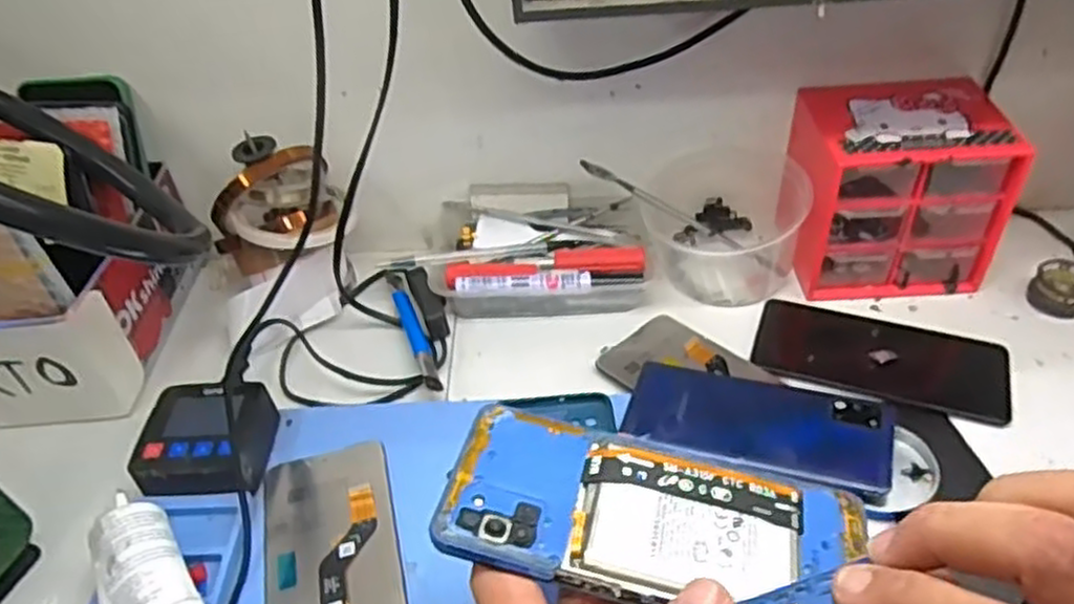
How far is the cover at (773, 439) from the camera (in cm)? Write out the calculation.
Endpoints: (633, 387), (893, 458)
True span ≈ 16.4 cm
Apparent span = √((893 − 633)² + (458 − 387)²) = 270 px
Focal length ≈ 780 px
Distance = focal length × true span / apparent span = 780 × 16.4 / 270 = 47.4 cm
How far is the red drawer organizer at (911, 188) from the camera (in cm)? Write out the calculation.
Endpoints: (786, 150), (1035, 150)
True span ≈ 18.2 cm
Apparent span = 1035 − 786 = 249 px
Distance = focal length × true span / apparent span = 780 × 18.2 / 249 = 57.0 cm
